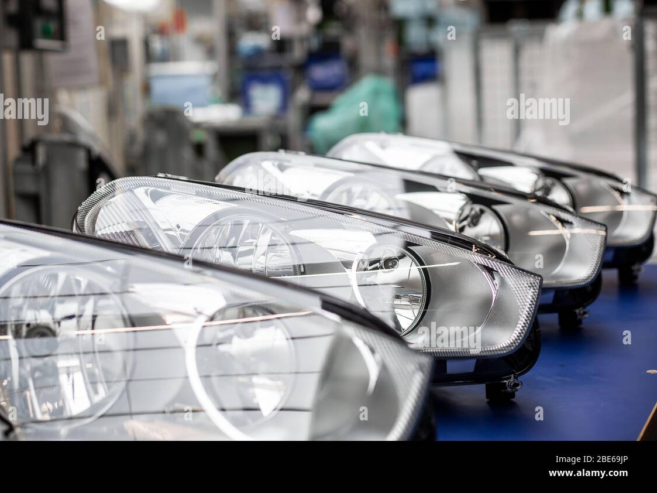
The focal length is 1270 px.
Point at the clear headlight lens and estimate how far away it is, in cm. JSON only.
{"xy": [330, 257], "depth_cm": 144.9}
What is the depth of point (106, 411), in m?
1.29
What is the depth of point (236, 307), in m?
1.29
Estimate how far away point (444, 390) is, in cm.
142.8
